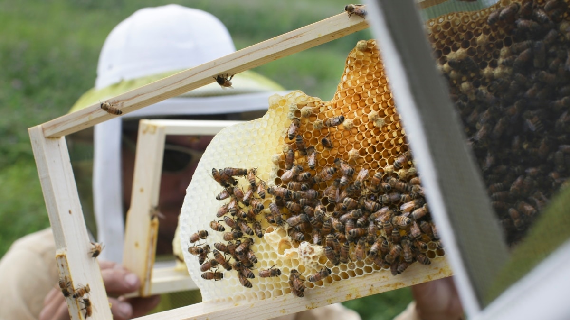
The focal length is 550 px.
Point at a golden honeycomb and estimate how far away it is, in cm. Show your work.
Location: (318, 199)
Edges: (188, 268), (404, 133)
Apparent span = sqrt((404 - 188)**2 + (268 - 133)**2) = 255 px
Real span ~ 16.7 cm
Depth = focal length * real span / apparent span = 550 * 16.7 / 255 = 36.0 cm
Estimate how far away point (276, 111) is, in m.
0.376
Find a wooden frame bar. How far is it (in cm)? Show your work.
Location: (208, 72)
Edges: (43, 132), (363, 20)
Apparent span = sqrt((363 - 43)**2 + (132 - 20)**2) = 339 px
Real span ~ 21.9 cm
Depth = focal length * real span / apparent span = 550 * 21.9 / 339 = 35.5 cm
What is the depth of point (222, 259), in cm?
37.8
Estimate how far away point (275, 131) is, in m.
0.376
